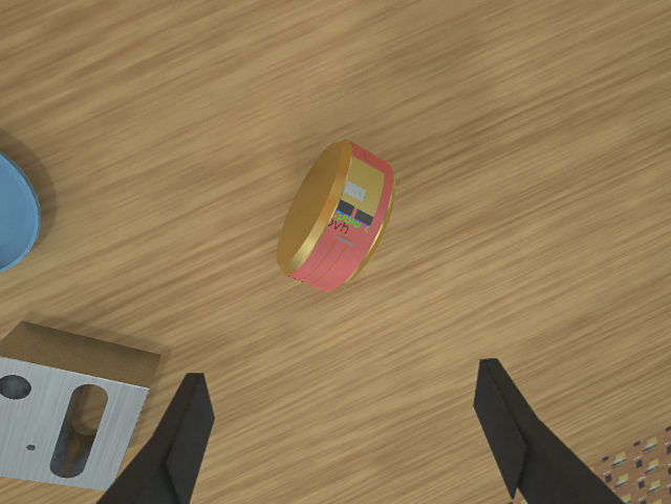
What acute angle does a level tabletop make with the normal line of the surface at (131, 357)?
0 degrees
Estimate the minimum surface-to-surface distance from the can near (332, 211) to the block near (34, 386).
11.9 cm
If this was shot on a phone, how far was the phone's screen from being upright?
66 degrees
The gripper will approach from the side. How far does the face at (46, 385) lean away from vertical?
90 degrees
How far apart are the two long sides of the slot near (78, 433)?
2.1 cm
